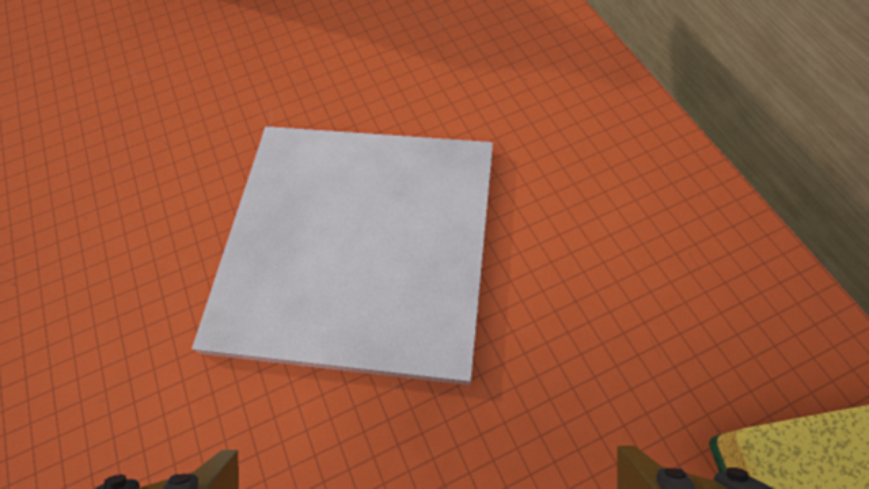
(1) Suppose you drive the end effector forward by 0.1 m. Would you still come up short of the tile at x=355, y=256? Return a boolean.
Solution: False
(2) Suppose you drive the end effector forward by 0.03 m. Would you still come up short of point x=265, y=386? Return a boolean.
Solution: True
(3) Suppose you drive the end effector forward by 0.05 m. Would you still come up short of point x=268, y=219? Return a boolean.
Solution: True
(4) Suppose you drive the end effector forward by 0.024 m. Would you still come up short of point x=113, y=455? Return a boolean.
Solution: True
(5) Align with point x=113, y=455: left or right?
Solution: left
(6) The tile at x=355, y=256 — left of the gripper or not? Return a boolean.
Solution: True
